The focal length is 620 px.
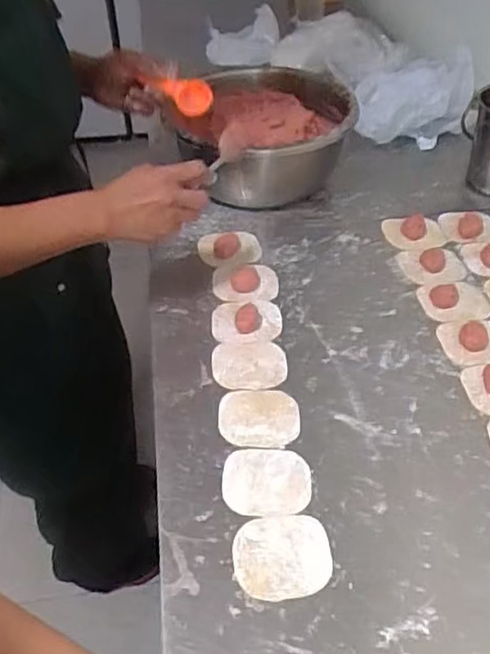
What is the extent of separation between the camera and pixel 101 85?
2.735 ft

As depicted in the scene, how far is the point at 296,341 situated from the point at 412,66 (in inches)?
25.35

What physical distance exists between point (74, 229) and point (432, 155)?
0.669m

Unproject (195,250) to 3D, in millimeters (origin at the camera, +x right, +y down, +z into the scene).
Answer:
(-68, -107, 866)

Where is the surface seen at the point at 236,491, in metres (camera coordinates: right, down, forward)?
(-0.008, 0.155, 0.586)

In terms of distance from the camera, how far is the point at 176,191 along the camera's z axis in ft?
2.207

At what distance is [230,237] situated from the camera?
2.833 feet

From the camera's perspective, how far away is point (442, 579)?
1.705 ft

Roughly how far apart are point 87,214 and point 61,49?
0.808ft

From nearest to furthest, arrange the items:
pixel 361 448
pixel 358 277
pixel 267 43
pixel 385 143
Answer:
pixel 361 448 < pixel 358 277 < pixel 385 143 < pixel 267 43

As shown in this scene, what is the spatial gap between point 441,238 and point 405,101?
1.017 ft

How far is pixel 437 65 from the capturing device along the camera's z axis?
1.072 metres

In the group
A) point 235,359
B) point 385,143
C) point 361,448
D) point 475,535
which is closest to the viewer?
point 475,535

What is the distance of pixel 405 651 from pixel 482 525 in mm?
138

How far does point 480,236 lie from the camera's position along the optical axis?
2.803ft

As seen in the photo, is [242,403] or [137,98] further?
[137,98]

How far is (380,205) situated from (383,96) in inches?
8.76

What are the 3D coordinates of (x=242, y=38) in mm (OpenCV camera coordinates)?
(-4, -603, 1300)

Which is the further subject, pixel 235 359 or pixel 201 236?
pixel 201 236

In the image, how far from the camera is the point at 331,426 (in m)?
0.640

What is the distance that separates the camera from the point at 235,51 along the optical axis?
1.350 meters

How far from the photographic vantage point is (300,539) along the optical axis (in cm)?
54.6
